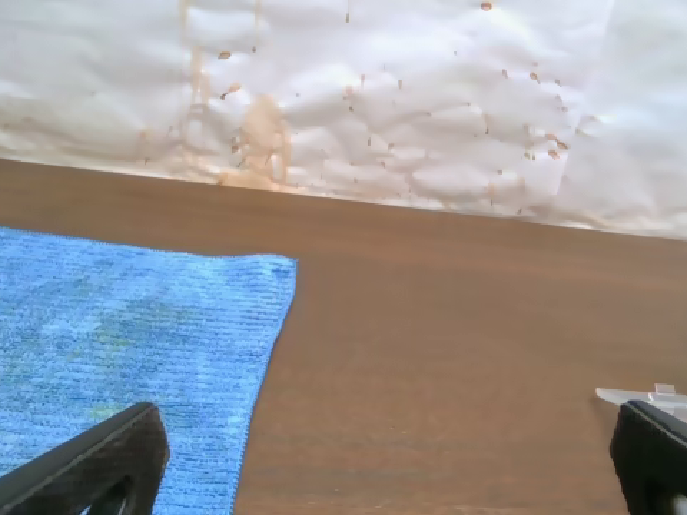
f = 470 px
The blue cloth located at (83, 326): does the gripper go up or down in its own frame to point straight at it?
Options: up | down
down

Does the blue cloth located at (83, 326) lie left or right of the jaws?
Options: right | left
left

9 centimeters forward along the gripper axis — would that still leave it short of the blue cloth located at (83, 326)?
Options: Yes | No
Yes

